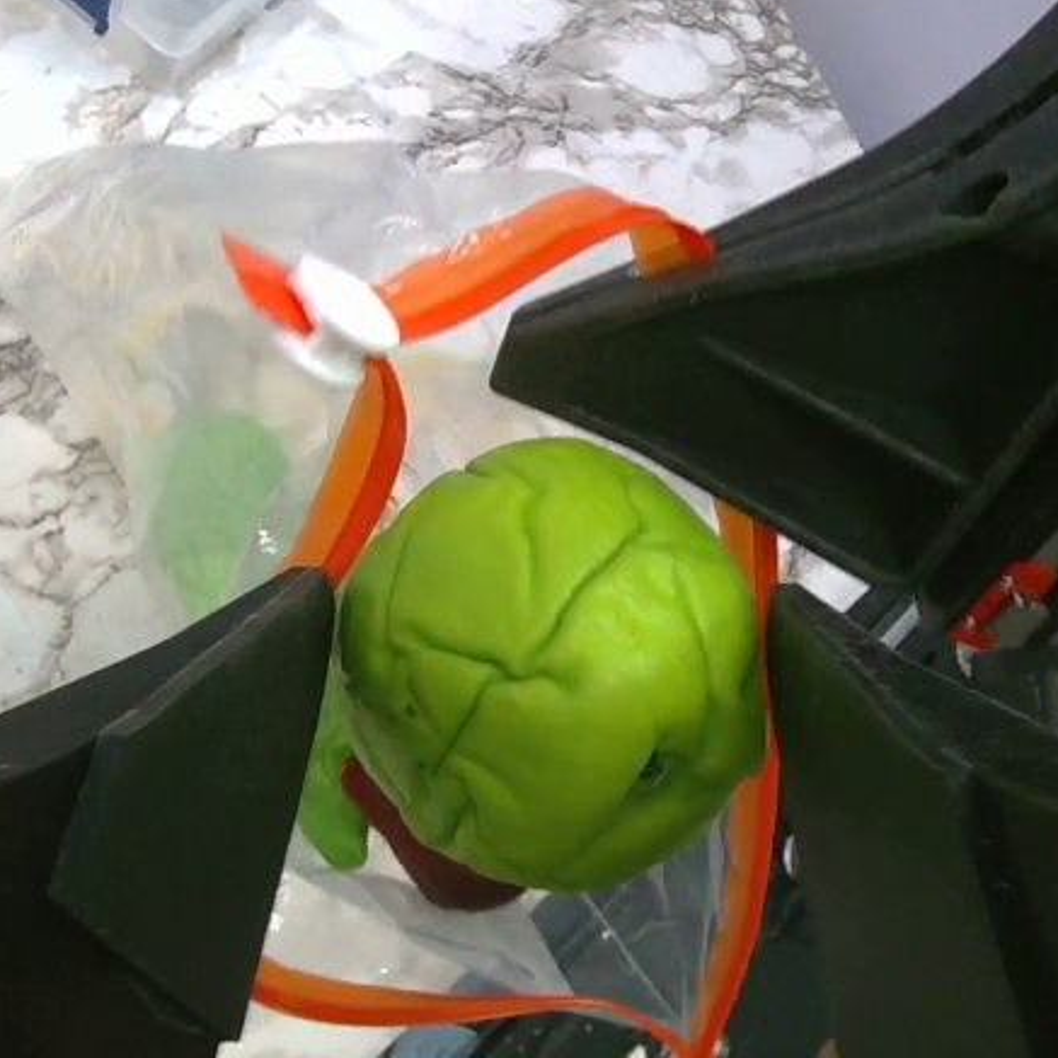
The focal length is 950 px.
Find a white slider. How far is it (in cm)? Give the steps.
Location: (357, 325)
Opposite edges: (310, 373), (361, 280)
Span in pixels = sqrt((361 - 310)^2 + (373 - 280)^2) = 106 px
Physical span: about 1.5 cm
Depth = focal length * physical span / span in pixels = 950 * 1.5 / 106 = 13.4 cm
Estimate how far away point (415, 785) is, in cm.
13.6
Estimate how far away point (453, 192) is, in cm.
47.1
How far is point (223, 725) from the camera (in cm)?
10.6
